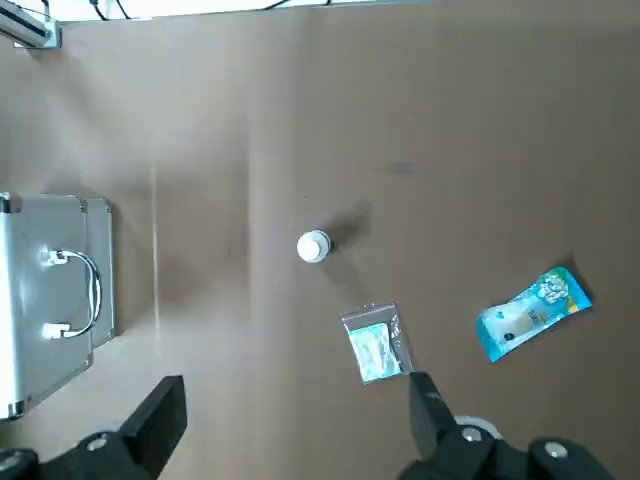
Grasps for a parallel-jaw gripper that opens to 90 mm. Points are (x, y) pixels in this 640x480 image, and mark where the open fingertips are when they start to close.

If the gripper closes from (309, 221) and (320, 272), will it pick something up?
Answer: Yes

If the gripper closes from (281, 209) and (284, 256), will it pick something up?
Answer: No

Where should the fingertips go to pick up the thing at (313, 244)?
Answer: [[301, 228], [326, 264]]

